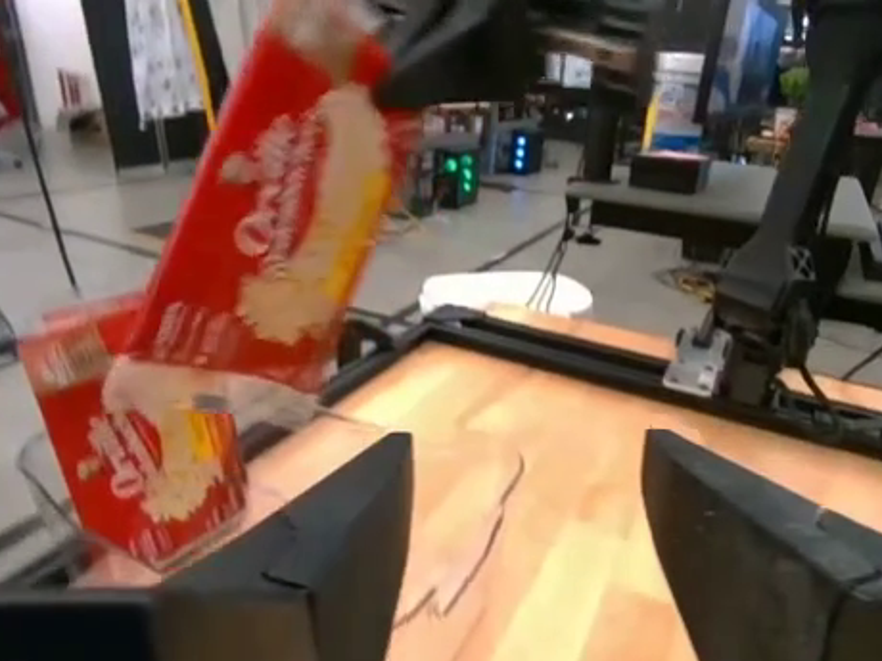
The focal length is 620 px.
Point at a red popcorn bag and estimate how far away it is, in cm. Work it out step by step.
Location: (257, 276)
Endpoints: (199, 166), (377, 232)
Size in pixels = √((377 − 199)² + (232 − 166)²) = 190 px
Physical size ≈ 8.3 cm
Depth = focal length × physical size / size in pixels = 620 × 8.3 / 190 = 27.1 cm
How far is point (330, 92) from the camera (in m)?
0.25
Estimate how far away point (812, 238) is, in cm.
57.6
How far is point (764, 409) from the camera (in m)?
0.62
